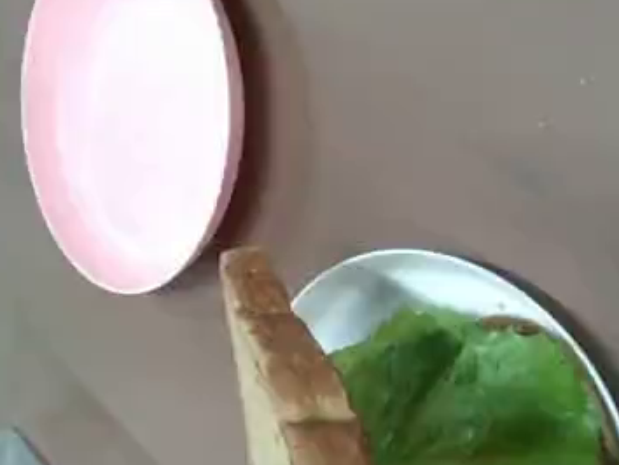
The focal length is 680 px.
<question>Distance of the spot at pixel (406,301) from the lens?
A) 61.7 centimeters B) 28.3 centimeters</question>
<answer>B) 28.3 centimeters</answer>
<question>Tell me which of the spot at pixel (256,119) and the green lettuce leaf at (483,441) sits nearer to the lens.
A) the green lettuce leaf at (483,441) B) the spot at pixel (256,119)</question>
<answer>A) the green lettuce leaf at (483,441)</answer>
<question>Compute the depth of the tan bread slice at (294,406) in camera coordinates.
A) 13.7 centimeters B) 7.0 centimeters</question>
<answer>A) 13.7 centimeters</answer>
